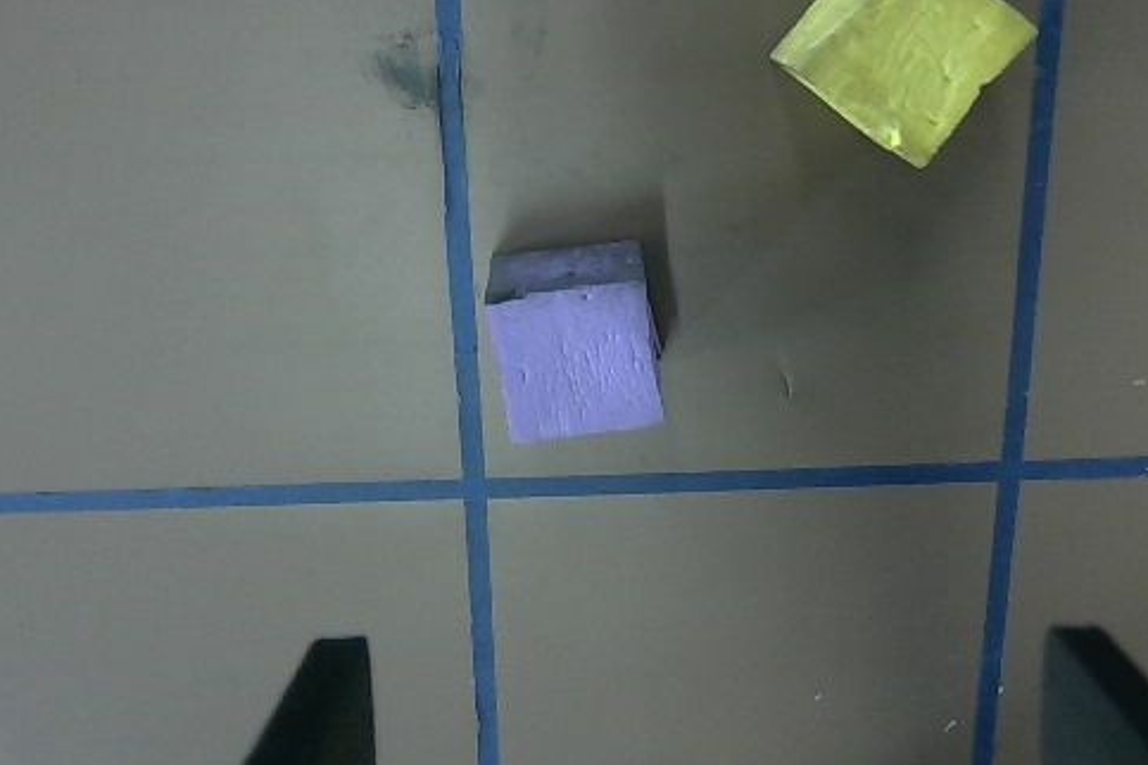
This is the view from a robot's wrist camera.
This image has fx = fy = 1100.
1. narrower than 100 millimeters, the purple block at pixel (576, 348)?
yes
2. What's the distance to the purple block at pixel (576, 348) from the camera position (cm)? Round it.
The depth is 41 centimeters.
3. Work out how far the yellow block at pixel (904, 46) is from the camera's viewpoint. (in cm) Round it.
Roughly 38 centimeters.
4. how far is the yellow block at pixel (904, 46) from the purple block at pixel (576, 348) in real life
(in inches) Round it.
6 inches or so.
